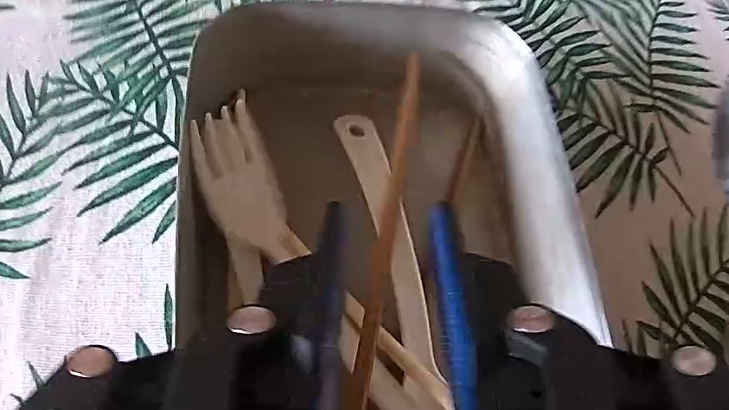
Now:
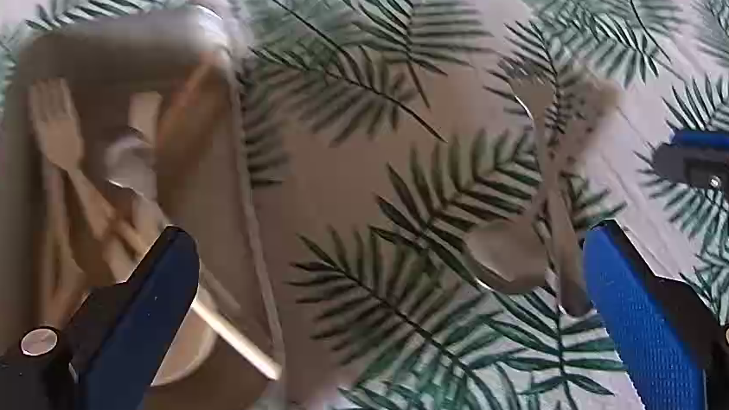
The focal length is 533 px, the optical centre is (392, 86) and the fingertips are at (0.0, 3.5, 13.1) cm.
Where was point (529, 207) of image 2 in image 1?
out of view
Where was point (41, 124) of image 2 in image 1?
[214, 182]
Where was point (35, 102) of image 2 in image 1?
[210, 145]
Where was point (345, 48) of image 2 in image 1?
[593, 80]
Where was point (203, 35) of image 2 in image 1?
[489, 59]
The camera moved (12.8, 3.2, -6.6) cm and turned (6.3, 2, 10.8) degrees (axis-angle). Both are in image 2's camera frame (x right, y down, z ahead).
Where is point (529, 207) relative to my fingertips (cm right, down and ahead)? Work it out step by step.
Match in image 1: out of view, so can't triangulate
Depth by eye ≈ 27.1 cm
Right of the camera ≈ 7.3 cm
Down from the camera ≈ 6.4 cm
From the fingertips = (right, down, depth) − fingertips = (7.3, 6.4, 27.1) − (0.0, 3.5, 13.1) = (7.3, 2.9, 14.0) cm
Between the fingers? no
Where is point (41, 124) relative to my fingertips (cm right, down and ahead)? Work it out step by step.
Match in image 1: (214, 182)
Lens distortion: too large to triangulate
Depth by eye ≈ 23.4 cm
Right of the camera ≈ -18.3 cm
Down from the camera ≈ 2.0 cm
From the fingertips = (right, down, depth) − fingertips = (-18.3, 2.0, 23.4) − (0.0, 3.5, 13.1) = (-18.3, -1.5, 10.3) cm
Between the fingers? no
